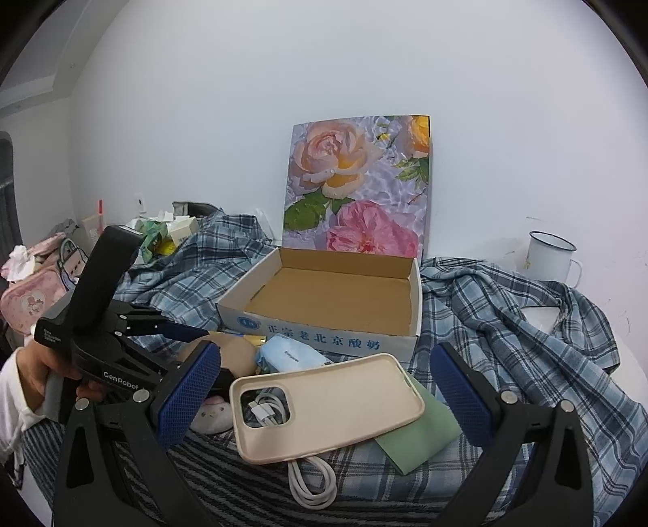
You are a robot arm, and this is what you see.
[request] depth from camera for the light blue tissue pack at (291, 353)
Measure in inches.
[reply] 8.5 in
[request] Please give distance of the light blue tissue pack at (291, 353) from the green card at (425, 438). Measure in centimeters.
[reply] 13.8 cm
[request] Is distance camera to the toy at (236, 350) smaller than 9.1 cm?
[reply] no
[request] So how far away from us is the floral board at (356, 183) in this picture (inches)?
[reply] 17.8 in
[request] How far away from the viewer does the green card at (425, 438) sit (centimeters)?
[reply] 14.9 cm
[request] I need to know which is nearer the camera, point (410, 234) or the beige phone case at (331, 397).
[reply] the beige phone case at (331, 397)
